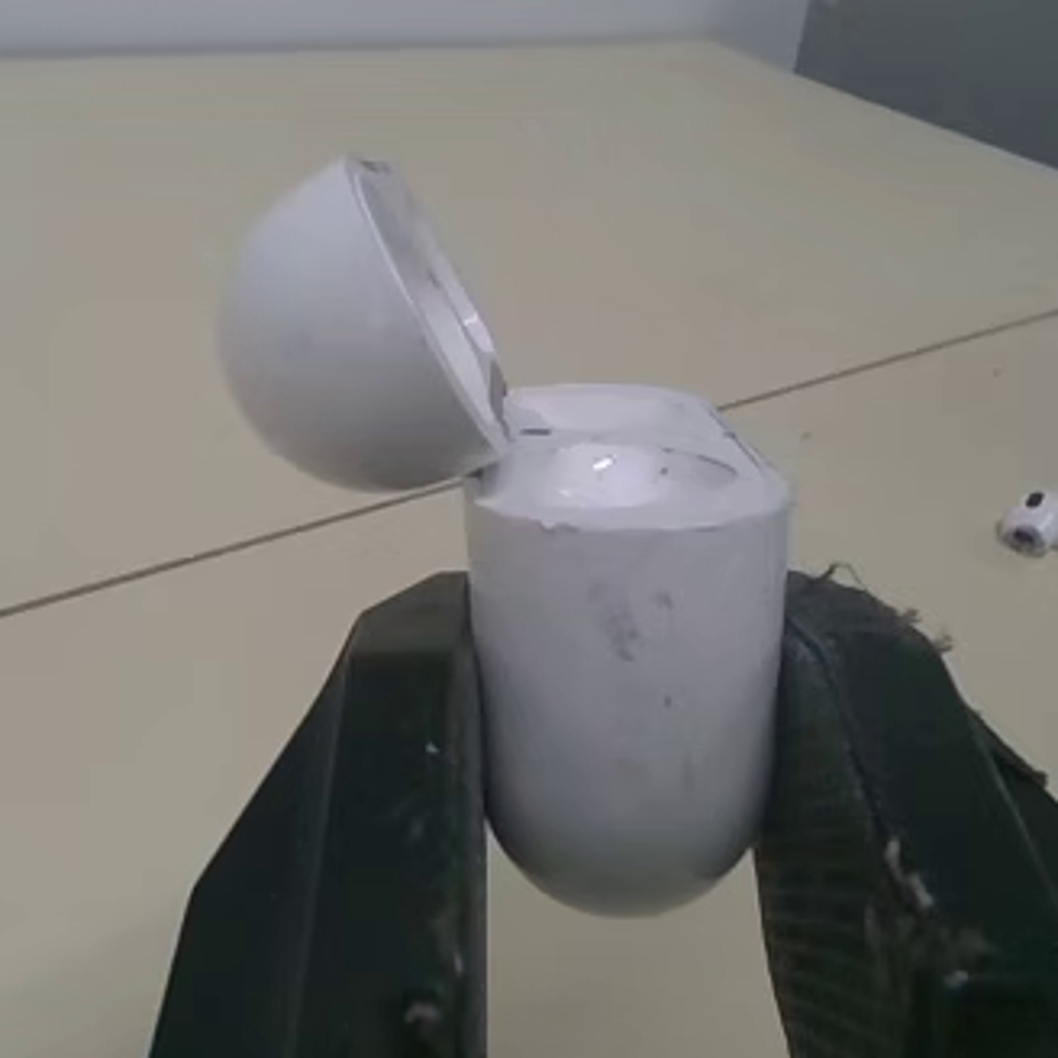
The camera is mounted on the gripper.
- Does the lid span more than 2.7 centimetres in width? (yes/no)
- No.
- Horizontally in the photo, is the path from the earbud to the lid to the right or to the left?
- Left.
- With the camera as the reference point, is the lid farther or closer than the earbud?
- Closer.
